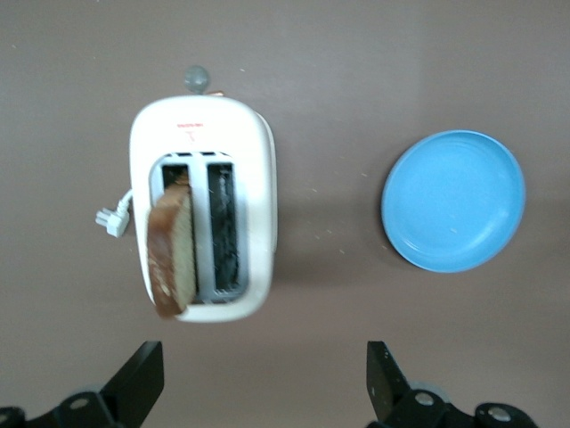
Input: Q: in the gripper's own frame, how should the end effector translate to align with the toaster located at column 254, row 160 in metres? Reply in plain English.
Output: 0.021 metres left and 0.101 metres up, roughly.
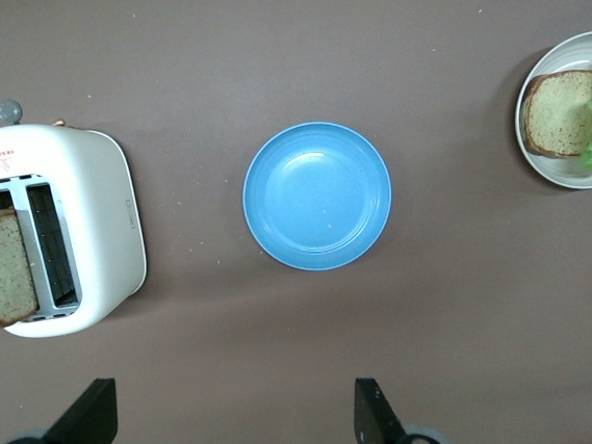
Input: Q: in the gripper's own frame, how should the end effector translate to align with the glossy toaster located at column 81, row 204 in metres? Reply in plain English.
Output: 0.174 metres left and 0.071 metres up, roughly.
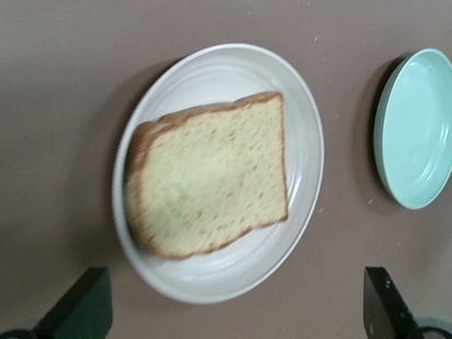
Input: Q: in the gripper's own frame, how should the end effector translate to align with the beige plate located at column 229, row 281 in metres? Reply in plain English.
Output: 0.020 metres left and 0.092 metres down, roughly.
